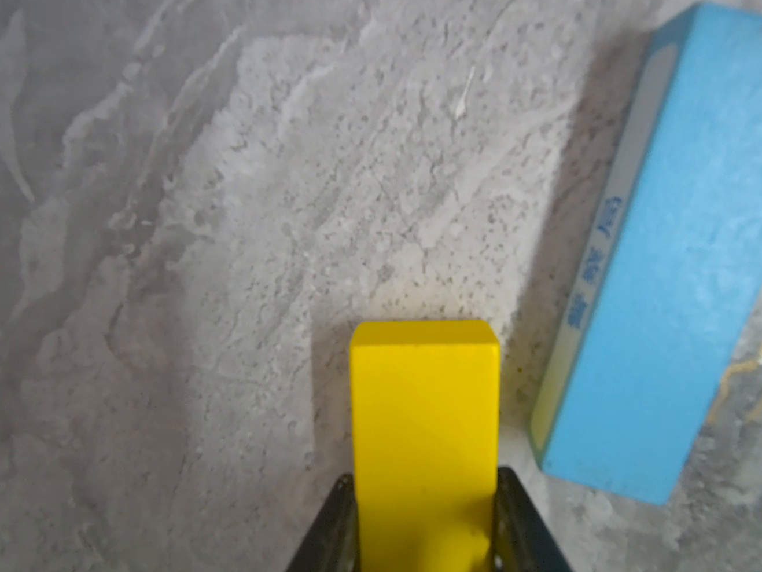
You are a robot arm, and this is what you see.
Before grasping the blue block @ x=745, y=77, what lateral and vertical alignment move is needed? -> right 54 millimeters / up 85 millimeters
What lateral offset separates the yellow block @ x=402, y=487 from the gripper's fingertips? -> left 5 millimeters
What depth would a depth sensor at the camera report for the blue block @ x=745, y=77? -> 65 millimeters
